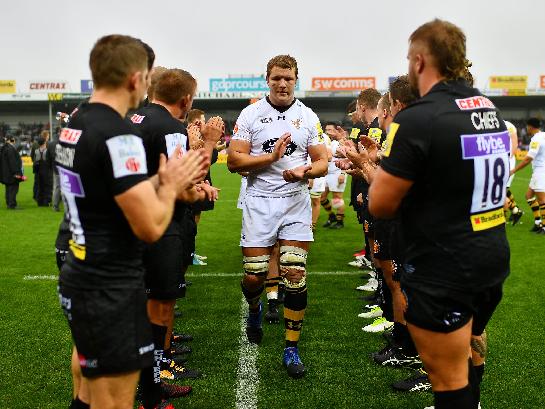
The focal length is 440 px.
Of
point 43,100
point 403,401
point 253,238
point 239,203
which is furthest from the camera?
point 43,100

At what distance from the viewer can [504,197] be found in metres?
2.15

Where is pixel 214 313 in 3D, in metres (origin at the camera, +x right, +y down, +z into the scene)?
(-0.70, 1.30, 5.28)

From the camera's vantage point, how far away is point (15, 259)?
7805 millimetres

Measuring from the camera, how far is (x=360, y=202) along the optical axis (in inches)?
230

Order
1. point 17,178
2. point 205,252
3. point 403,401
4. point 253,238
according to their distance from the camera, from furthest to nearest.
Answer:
point 17,178
point 205,252
point 253,238
point 403,401

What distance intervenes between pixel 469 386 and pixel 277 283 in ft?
10.8

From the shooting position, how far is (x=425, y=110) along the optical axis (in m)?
2.00

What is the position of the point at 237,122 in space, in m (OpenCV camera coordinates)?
(-0.33, -0.77, 4.19)

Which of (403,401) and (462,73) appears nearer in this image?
(462,73)

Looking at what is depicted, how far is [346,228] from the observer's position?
36.3 feet

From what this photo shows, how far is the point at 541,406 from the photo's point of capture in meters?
3.19

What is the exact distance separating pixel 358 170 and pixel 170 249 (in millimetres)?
1598

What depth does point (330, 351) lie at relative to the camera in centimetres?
420

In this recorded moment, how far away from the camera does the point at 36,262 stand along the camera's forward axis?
764 cm

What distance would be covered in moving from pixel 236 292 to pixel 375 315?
1937mm

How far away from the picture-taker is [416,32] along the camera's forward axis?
2143 millimetres

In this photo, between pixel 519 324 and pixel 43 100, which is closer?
pixel 519 324

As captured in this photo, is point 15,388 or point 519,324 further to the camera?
point 519,324

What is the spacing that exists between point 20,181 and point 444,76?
14445 mm

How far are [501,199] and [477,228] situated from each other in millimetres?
242

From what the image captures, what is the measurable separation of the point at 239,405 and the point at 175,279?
1.08 m

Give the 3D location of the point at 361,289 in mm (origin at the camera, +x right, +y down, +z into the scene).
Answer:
(1236, 1174, 6121)
